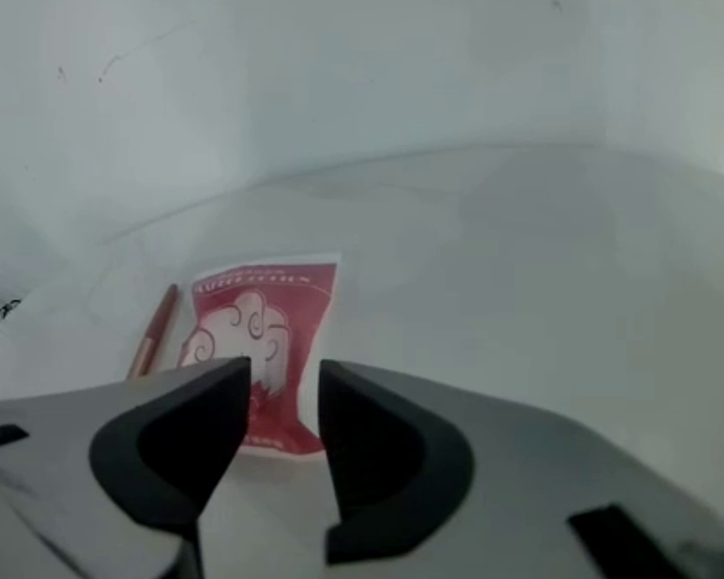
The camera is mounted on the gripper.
Seen from the camera, the red sachet at (260, 347) lies at a depth of 11.3 centimeters.
Of the point at (299, 103) and the pencil at (152, 328), the more distant from the viewpoint is the point at (299, 103).
The distance from the camera to the point at (150, 56) is 12.2 centimeters.
From where the picture was taken, the point at (524, 311) is about 13.6 centimeters away.
Depth comparison of the point at (201, 264) and the point at (464, 386): the farther is the point at (201, 264).
The depth at the point at (280, 168) is 23.5 centimeters.
